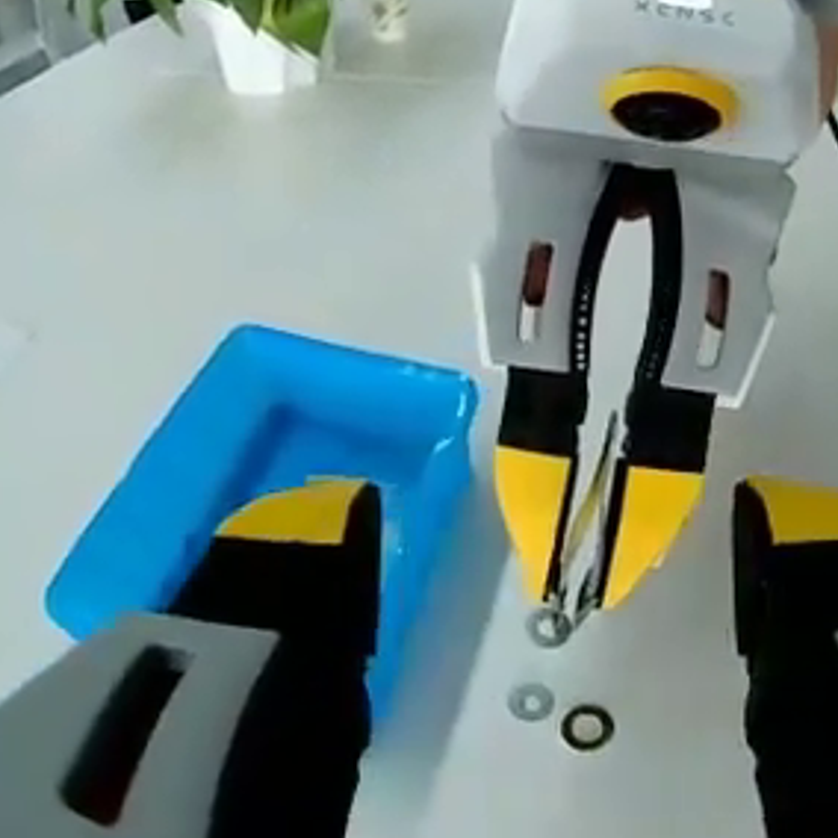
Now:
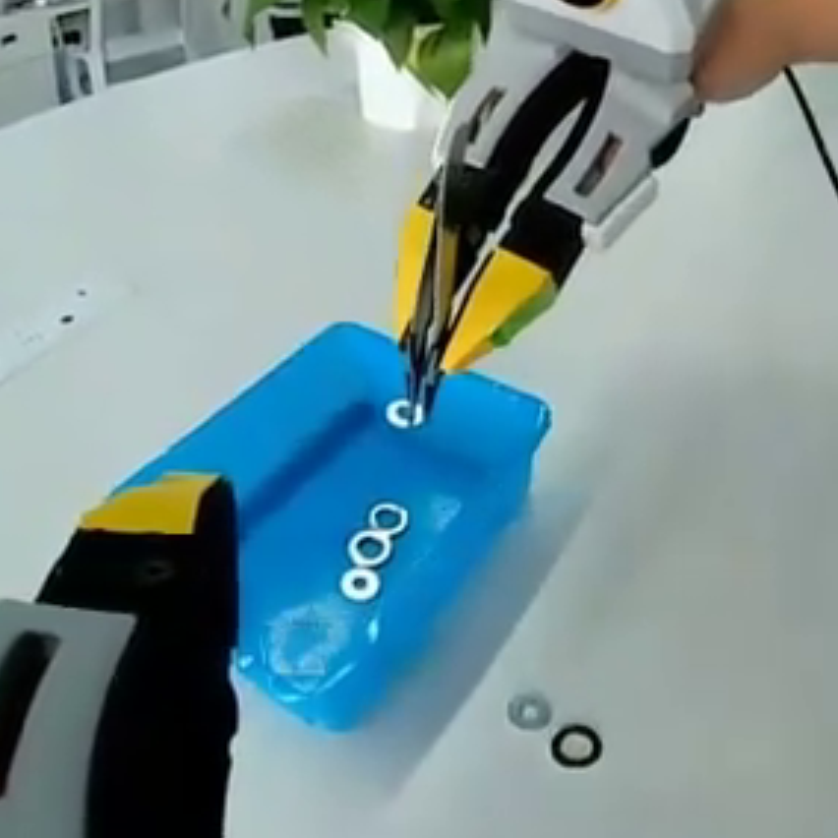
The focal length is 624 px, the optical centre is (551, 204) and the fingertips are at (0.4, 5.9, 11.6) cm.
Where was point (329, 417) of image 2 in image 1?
[253, 424]
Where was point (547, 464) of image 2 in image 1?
[484, 431]
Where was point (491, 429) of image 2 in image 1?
[416, 409]
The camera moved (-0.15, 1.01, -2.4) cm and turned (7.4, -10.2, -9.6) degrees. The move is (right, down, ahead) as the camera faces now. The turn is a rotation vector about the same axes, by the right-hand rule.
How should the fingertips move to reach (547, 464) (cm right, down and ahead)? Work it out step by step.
Match in image 1: (484, 431)
Lens distortion: too large to triangulate
Depth by eye ≈ 29.2 cm
Right of the camera ≈ -0.2 cm
Down from the camera ≈ 13.0 cm
Offset = (right, down, depth) − fingertips = (-0.2, 13.0, 29.2) − (0.4, 5.9, 11.6) = (-0.6, 7.1, 17.6) cm
Would the fingertips close on that exact spot? no
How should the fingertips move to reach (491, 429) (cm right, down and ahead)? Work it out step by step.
Match in image 1: (416, 409)
Lens distortion: small
With the camera's turn undone = (416, 409) rotated by (-7.4, 10.2, 9.6) degrees = (485, 478)
Parallax in y = 478 − 429 = 49 px
Pixels from centre = 478 − 204 = 274 px
Depth = (focal length × move down − pixels from centre × move ahead) ÷ parallax = (624 × 1.01 − 274 × (-2.4)) ÷ 49 = (630.24 − (-657.6)) ÷ 49 = 1287.84 ÷ 49 = 26.3 cm
Right of the camera ≈ -2.7 cm
Down from the camera ≈ 10.0 cm
Offset = (right, down, depth) − fingertips = (-2.7, 10.0, 26.3) − (0.4, 5.9, 11.6) = (-3.1, 4.1, 14.7) cm
Would the fingertips close on that exact spot? no
